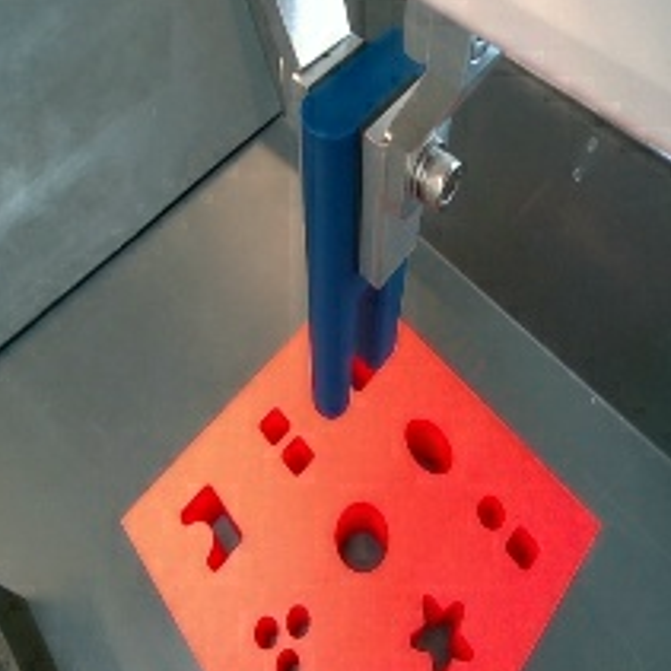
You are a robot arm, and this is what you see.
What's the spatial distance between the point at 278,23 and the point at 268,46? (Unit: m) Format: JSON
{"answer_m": 0.472}

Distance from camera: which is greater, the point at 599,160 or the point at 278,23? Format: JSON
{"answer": "point at 599,160"}

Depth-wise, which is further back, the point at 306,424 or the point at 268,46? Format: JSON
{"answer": "point at 268,46"}

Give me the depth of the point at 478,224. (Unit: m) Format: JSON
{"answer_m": 0.448}

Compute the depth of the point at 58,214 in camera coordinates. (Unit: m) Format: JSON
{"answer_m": 0.467}

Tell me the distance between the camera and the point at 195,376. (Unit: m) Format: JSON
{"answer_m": 0.438}

